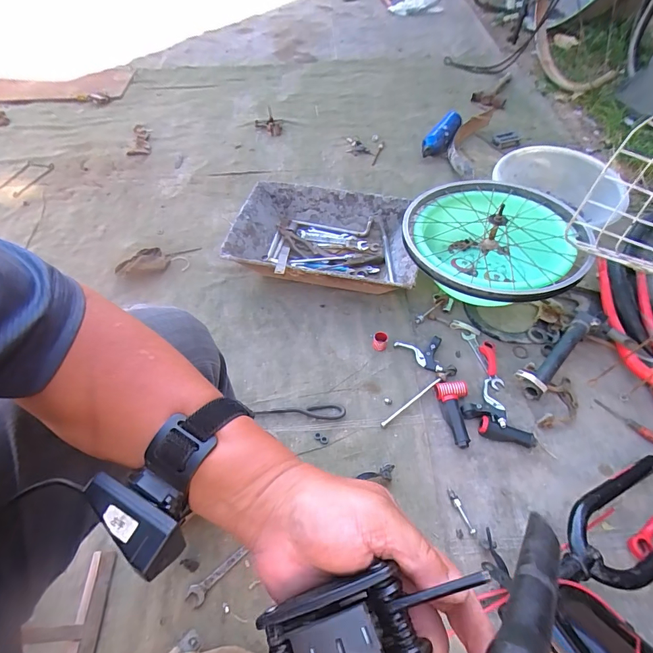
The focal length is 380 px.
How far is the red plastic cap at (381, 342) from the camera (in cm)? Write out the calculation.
Opposite edges: (380, 331), (380, 351)
Physical size ≈ 4.7 cm
Size in the image = 351 - 331 = 20 px
Depth = focal length × physical size / size in the image = 380 × 4.7 / 20 = 89.3 cm
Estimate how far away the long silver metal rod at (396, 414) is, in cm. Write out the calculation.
Opposite edges: (380, 424), (455, 367)
Physical size ≈ 20.1 cm
Size in the image = √((455 - 380)² + (424 - 367)²) = 94 px
Depth = focal length × physical size / size in the image = 380 × 20.1 / 94 = 81.3 cm
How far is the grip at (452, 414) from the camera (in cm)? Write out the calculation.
Opposite edges: (459, 380), (461, 448)
Physical size ≈ 13.9 cm
Size in the image = √((461 - 459)² + (448 - 380)²) = 68 px
Depth = focal length × physical size / size in the image = 380 × 13.9 / 68 = 77.7 cm
